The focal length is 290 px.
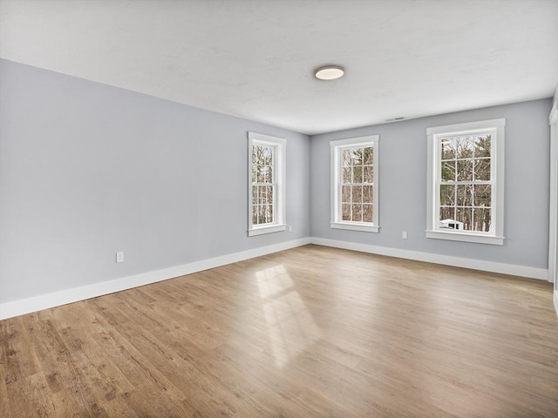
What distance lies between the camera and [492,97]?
3953mm

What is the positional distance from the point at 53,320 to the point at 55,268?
61cm

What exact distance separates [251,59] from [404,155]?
358 cm

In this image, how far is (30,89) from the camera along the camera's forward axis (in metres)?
2.98

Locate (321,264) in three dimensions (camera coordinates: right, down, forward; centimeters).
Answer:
(72, 94, 491)

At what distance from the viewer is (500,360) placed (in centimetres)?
211

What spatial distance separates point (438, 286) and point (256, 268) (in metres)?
2.59

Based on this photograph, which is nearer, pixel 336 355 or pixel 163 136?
pixel 336 355

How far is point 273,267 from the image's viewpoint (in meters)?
4.69

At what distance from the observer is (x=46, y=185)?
10.1ft

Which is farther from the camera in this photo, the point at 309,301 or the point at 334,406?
the point at 309,301

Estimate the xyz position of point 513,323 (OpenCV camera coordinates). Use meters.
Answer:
(2.19, 1.07, 2.71)

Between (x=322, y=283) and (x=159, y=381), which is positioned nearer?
(x=159, y=381)

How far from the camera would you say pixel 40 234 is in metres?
3.04

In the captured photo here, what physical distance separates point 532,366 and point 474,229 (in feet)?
10.2

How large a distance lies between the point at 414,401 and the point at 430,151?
14.1 feet

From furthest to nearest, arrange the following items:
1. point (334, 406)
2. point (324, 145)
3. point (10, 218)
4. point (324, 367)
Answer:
point (324, 145) → point (10, 218) → point (324, 367) → point (334, 406)

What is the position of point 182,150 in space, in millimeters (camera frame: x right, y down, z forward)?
(-1427, -872, 4297)

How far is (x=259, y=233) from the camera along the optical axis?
5523mm

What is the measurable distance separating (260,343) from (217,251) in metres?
2.62

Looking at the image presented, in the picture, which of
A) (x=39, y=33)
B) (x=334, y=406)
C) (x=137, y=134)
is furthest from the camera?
(x=137, y=134)

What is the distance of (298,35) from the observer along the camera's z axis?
94.1 inches

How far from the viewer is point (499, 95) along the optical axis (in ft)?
12.7
